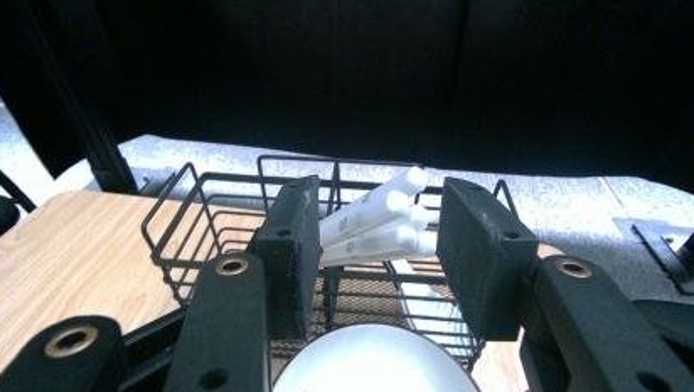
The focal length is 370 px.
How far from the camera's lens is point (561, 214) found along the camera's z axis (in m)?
1.373

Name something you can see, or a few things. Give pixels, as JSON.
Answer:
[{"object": "basket", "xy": [184, 212]}]

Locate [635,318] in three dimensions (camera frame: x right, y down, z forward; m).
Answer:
(0.045, 0.019, 0.057)

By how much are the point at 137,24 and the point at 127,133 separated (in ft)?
1.327

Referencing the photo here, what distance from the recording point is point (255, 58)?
1149 mm

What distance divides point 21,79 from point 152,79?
348 millimetres

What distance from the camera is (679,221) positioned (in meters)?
1.358

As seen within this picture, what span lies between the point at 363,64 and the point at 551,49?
1.720 ft

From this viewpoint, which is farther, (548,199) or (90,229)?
(548,199)

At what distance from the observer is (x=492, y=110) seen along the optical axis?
1.128 metres

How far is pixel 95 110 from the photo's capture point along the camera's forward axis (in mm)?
1196

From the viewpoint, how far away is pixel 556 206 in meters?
1.411

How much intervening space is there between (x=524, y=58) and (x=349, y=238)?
108.8 centimetres

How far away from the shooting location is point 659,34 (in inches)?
37.33

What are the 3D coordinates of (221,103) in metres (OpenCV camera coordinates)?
(-0.439, -0.324, 1.279)

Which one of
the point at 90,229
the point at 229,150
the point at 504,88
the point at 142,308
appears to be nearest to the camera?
the point at 142,308

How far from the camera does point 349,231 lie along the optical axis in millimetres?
138

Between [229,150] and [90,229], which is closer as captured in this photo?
[90,229]
